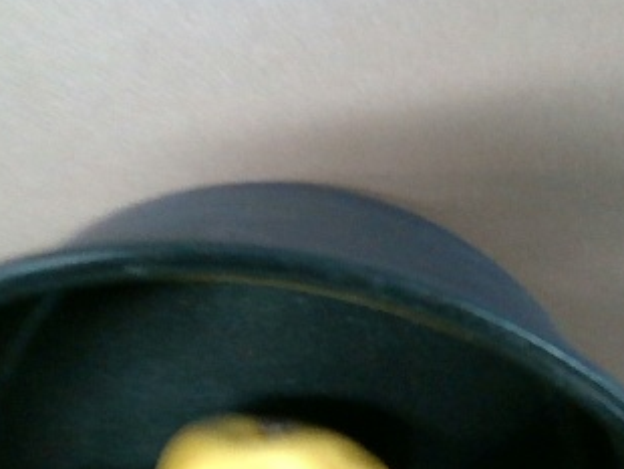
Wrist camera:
[INFO] the spot at (319, 73) distance from lens (centimetres): 17.2
[INFO] closer to camera (the spot at (260, 200) vs the pot at (321, 260)): pot at (321, 260)
[INFO] the spot at (313, 174) distance from lens (centimetres): 17.6
[INFO] farther item, the spot at (383, 246) vs the spot at (180, 282): spot at (180, 282)
[INFO] camera range to the spot at (147, 377) (centimetres): 18.6
[INFO] distance from the pot at (321, 260) to the spot at (147, 377) (centimetres): 10.1
[INFO] the spot at (476, 37) depth (from camera) (centimetres): 16.8
